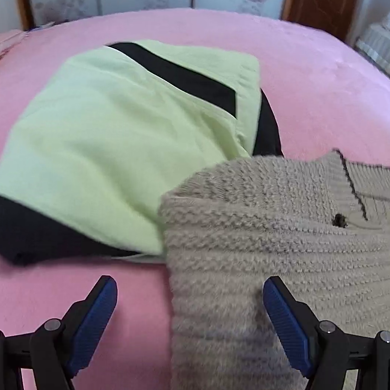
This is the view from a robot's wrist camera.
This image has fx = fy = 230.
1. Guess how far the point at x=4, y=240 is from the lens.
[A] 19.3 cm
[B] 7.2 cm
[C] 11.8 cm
C
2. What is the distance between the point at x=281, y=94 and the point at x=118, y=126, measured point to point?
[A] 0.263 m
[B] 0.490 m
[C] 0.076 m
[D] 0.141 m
A
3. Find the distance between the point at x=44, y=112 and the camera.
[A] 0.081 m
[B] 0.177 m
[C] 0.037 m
B
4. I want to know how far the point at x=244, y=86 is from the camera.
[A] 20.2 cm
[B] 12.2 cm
A
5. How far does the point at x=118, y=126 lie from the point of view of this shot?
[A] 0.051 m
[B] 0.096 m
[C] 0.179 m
C
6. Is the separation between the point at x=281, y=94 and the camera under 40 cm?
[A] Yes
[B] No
A
